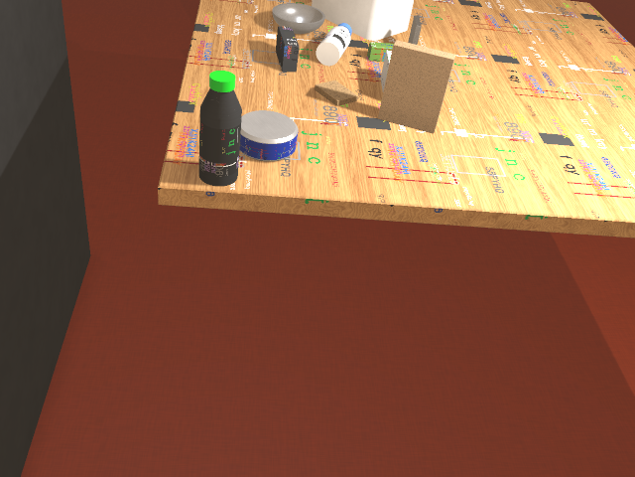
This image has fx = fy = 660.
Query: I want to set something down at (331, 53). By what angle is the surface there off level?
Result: Roughly 90 degrees.
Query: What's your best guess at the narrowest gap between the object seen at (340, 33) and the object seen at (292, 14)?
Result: Roughly 2.8 centimetres.
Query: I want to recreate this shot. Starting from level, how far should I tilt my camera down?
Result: Roughly 39 degrees.
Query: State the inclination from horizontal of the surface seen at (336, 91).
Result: Roughly 1 degree.
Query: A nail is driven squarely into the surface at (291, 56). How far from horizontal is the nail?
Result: Roughly 0 degrees.
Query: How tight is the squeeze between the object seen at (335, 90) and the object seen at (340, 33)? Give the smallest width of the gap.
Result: Roughly 6.8 centimetres.
